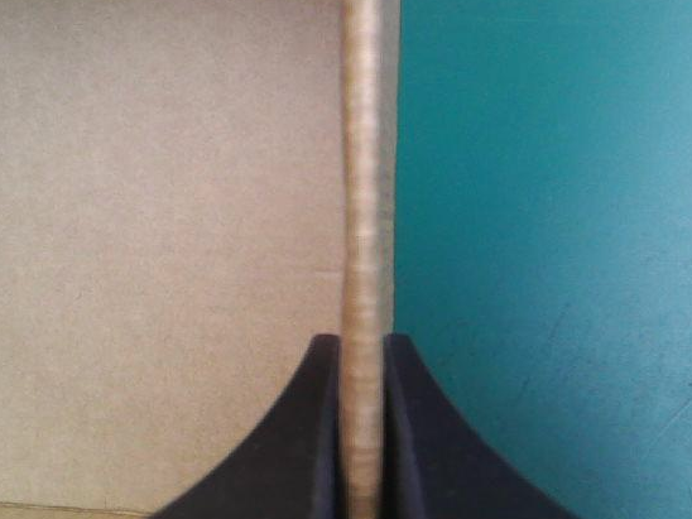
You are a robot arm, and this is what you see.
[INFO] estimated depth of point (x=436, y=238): 46.0cm.
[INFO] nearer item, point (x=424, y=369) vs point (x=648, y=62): Point (x=424, y=369).
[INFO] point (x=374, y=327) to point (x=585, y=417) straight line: 31.9cm.
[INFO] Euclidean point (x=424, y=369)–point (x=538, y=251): 33.7cm.
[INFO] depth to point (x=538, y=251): 42.0cm.
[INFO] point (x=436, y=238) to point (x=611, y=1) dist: 23.1cm.
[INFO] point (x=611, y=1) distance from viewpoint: 47.3cm.
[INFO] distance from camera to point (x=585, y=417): 36.9cm.
